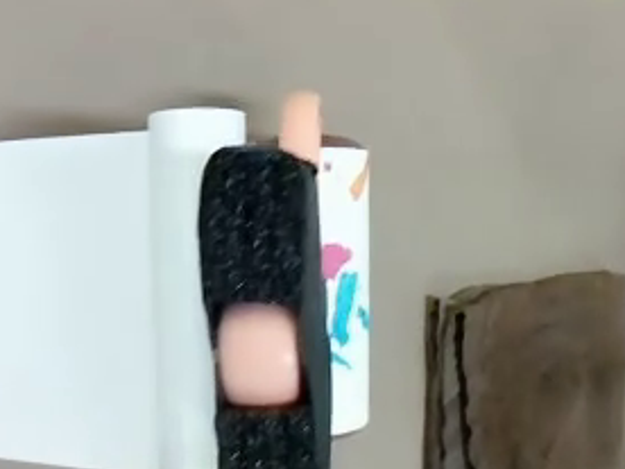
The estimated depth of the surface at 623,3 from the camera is 498 mm.
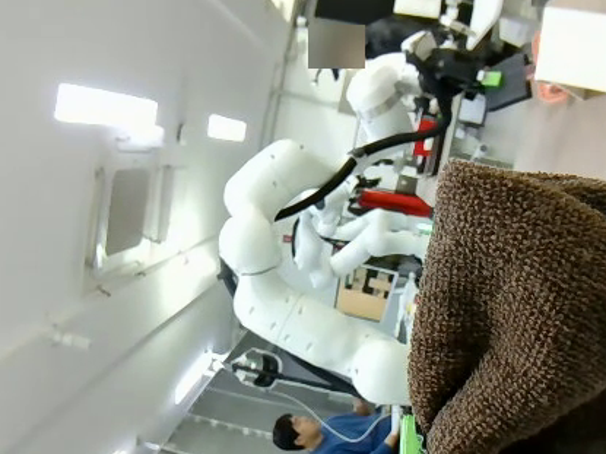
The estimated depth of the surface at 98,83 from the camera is 2617 mm.
